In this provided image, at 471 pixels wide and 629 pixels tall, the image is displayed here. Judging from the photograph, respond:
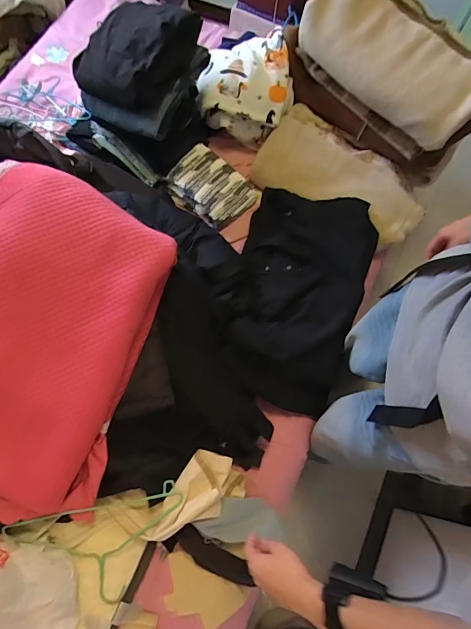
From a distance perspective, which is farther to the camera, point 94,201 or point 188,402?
point 188,402

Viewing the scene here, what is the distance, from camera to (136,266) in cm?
77.1

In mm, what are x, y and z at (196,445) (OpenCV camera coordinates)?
(-96, 306, 855)

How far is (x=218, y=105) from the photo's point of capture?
116.8cm

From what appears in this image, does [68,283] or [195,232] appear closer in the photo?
[68,283]

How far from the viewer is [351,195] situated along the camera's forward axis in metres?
1.18

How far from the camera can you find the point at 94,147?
1164 mm

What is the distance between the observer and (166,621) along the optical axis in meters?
0.83

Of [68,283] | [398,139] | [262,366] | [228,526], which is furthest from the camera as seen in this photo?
[398,139]

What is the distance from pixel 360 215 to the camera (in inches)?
45.53

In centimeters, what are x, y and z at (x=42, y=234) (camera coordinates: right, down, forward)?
(-40.8, -16.7, 74.2)

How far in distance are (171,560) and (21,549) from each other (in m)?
0.34

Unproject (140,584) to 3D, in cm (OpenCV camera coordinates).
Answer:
(-22.3, 62.5, 82.4)

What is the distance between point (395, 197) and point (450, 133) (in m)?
0.20

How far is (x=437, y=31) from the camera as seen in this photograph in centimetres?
113.8

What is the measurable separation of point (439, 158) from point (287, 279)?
0.64 metres

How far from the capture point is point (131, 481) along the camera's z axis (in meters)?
0.79

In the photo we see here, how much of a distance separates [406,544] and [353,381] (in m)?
0.48

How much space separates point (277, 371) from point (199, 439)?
0.26 m

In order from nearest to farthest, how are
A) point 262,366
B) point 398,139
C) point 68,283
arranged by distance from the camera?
point 68,283 < point 262,366 < point 398,139

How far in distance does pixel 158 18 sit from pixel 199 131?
348 mm

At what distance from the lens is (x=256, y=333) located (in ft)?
3.23
